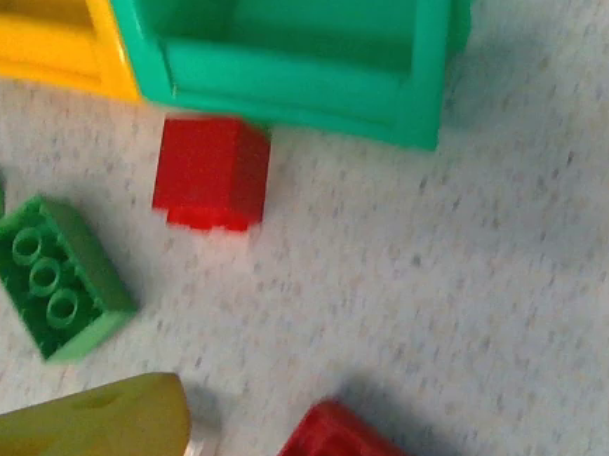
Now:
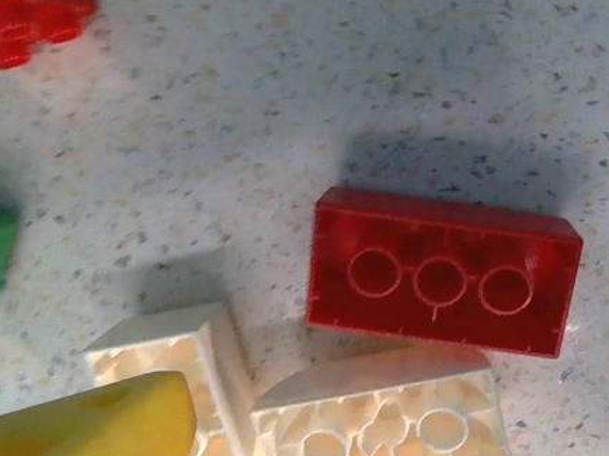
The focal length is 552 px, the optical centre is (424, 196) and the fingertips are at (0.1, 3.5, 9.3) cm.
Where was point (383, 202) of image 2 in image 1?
[355, 425]
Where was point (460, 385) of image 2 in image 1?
out of view
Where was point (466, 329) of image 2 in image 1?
out of view
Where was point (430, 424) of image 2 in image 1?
out of view
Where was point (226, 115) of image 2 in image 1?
[293, 317]
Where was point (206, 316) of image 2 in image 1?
[205, 435]
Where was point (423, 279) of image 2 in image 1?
out of view
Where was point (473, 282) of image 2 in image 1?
out of view
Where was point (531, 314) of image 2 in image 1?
out of view
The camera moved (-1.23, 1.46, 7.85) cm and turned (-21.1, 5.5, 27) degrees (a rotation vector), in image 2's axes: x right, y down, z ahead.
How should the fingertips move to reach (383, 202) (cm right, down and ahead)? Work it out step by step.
Match in image 1: (355, 425)
Lens distortion: small, but the point shifts too little to triangulate reliably
Depth by eye ~ 13.9 cm
Right of the camera = (x - centre x) * depth / focal length = (383 - 424) * 13.9 / 552 = -1.0 cm
Down from the camera = (y - centre y) * depth / focal length = (202 - 196) * 13.9 / 552 = 0.2 cm
Offset = (right, down, depth) - fingertips = (-1.0, 0.2, 13.9) - (0.1, 3.5, 9.3) = (-1.1, -3.3, 4.6) cm
Between the fingers? no
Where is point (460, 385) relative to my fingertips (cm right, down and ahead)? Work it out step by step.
Match in image 1: out of view, so can't triangulate
Depth by eye ~ 13.9 cm
Right of the camera = (x - centre x) * depth / focal length = (460 - 424) * 13.9 / 552 = 0.9 cm
Down from the camera = (y - centre y) * depth / focal length = (385 - 196) * 13.9 / 552 = 4.8 cm
Offset = (right, down, depth) - fingertips = (0.9, 4.8, 13.9) - (0.1, 3.5, 9.3) = (0.8, 1.3, 4.6) cm
Between the fingers? no
